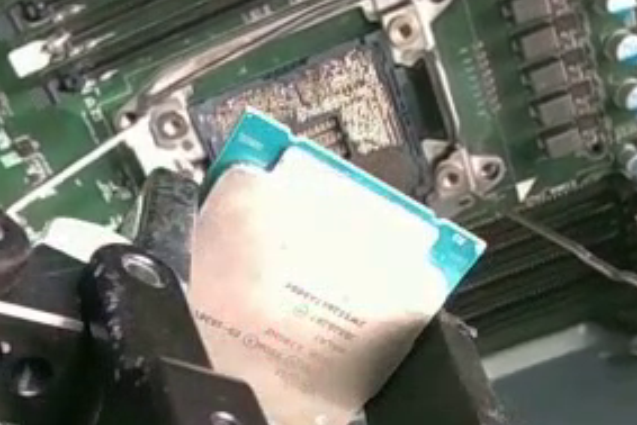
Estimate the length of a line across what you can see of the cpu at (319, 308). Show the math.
True span ≈ 3.9 cm
Edge pixels: (194, 233), (401, 357)
Span in pixels = √((401 - 194)² + (357 - 233)²) = 241 px
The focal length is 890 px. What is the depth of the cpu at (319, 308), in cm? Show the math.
Depth = focal length · true span / span in pixels = 890 · 3.9 / 241 = 14.4 cm
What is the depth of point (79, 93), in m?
0.261
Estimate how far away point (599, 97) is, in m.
0.263
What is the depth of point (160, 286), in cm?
11.6
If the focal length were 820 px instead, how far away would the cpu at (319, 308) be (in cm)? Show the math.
Depth = focal length · true span / span in pixels = 820 · 3.9 / 241 = 13.3 cm
